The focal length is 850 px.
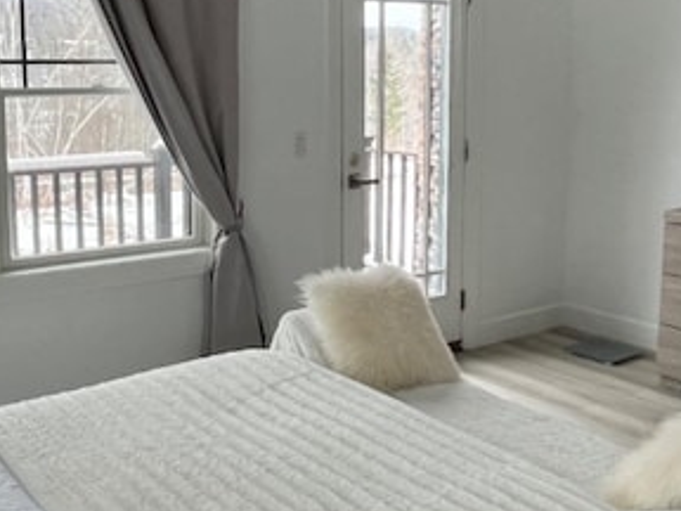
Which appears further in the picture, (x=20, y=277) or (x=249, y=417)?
(x=20, y=277)

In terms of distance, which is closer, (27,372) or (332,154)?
(27,372)

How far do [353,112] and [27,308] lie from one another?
5.56 ft

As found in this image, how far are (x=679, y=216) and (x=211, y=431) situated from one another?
8.77ft

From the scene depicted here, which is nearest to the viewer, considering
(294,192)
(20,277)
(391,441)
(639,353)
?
(391,441)

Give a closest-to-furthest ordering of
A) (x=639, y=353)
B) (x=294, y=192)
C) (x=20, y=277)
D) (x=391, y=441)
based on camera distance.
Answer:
(x=391, y=441), (x=20, y=277), (x=294, y=192), (x=639, y=353)

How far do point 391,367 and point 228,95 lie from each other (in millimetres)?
1398

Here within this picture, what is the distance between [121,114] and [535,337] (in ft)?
8.72

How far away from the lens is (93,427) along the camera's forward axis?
207 centimetres

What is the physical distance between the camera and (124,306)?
3352 mm

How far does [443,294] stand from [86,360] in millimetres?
1954

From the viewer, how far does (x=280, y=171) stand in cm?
368

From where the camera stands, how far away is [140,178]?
3.44m

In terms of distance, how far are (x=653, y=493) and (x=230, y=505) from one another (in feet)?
2.70

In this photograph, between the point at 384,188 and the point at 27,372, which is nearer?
the point at 27,372

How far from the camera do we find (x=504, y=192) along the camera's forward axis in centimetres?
464

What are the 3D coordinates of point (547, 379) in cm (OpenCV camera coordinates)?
(97, 58, 417)

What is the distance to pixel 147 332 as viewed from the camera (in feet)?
11.3

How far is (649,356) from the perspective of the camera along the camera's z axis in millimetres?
4521

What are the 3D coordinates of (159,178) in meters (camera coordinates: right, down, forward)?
(-0.76, -0.32, 3.49)

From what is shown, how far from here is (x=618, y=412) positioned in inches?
148

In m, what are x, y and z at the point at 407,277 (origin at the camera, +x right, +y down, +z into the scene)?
(0.21, 0.07, 2.72)

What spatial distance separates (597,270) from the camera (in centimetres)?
484
